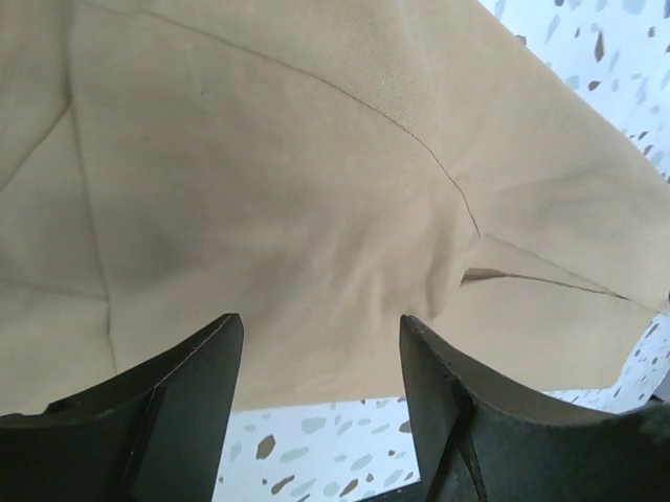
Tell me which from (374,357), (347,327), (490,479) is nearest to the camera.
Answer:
(490,479)

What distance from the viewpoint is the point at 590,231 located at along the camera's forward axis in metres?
0.338

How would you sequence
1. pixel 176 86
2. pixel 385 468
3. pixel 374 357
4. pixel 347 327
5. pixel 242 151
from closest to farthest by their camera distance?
pixel 176 86
pixel 242 151
pixel 347 327
pixel 374 357
pixel 385 468

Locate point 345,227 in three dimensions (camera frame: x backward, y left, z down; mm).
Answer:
(-212, -2, -14)

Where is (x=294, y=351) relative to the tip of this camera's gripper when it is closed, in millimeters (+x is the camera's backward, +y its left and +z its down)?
(-85, 19, 31)

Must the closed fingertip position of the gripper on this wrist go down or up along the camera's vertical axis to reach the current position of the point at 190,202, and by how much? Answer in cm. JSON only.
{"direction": "up", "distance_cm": 4.6}

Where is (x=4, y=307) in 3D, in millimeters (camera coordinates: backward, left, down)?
(-151, 126, 20)

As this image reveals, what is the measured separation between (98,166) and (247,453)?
0.628ft

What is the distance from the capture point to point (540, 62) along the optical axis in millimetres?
226

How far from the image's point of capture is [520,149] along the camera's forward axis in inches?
9.77

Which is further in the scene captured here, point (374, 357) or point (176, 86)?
point (374, 357)

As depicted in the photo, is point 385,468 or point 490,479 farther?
point 385,468

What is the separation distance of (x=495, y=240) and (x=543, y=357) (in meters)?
0.191

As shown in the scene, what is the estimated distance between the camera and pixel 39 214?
0.143m

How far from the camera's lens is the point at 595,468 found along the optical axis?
0.141ft

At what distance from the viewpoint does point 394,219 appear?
8.89 inches

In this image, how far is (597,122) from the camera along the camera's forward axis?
0.908 feet

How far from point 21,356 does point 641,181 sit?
43.5 centimetres

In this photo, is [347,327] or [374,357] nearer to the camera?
[347,327]

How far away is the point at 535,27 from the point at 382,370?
0.225 metres

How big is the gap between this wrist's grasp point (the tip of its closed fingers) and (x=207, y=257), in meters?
0.066

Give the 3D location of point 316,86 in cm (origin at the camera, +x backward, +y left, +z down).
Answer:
(-17.2, 1.1, -7.1)

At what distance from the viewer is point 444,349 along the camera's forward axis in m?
0.108

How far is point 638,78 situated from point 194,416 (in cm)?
33.8

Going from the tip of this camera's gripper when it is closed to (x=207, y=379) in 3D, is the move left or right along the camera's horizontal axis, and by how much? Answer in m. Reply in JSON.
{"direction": "left", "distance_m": 0.027}

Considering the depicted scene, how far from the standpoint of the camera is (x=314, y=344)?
0.239 meters

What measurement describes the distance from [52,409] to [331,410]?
0.224 m
